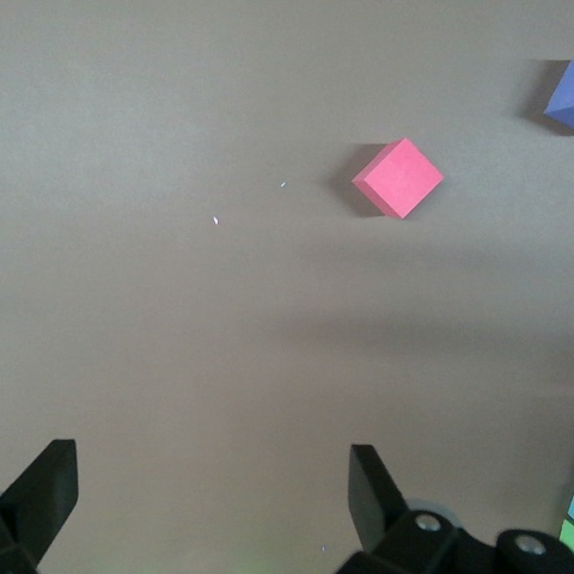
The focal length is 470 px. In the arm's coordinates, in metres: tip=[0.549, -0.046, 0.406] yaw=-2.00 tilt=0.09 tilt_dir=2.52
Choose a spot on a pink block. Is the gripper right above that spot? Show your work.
Pink block: pixel (397, 179)
Spot straight below the gripper: (240, 282)
Offset right in the picture ≈ 0.170 m
Offset up in the picture ≈ 0.115 m
Picture right, in the arm's axes = (cos(yaw), sin(yaw)) = (cos(-2.00), sin(-2.00)) = (-0.416, -0.909)
Picture up, in the arm's axes = (-sin(yaw), cos(yaw)) = (0.909, -0.416)
Move = offset right · picture right + offset up · picture up = 0.170 · (-0.416, -0.909) + 0.115 · (0.909, -0.416) = (0.034, -0.202) m
Target = tip + move = (0.549, -0.046) + (0.034, -0.202) = (0.583, -0.248) m
Distance to move = √(0.034² + (-0.202)²) = 0.205 m
Lined up (within 0.02 m)? 0.205 ≥ 0.02, so no
